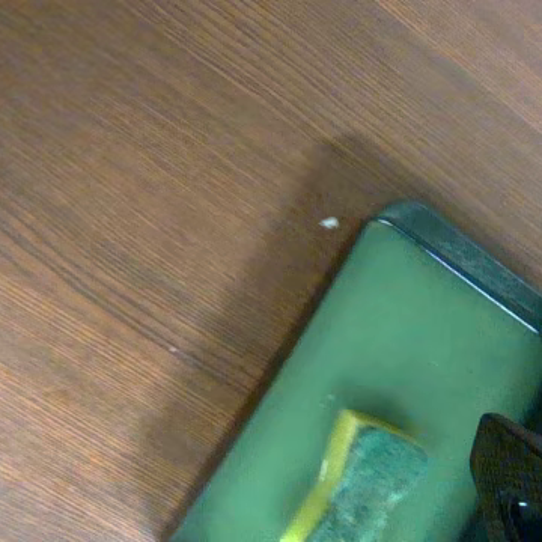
| fingertip plane to the sponge | 14cm |
| Gripper-view vertical move to the sponge | down |
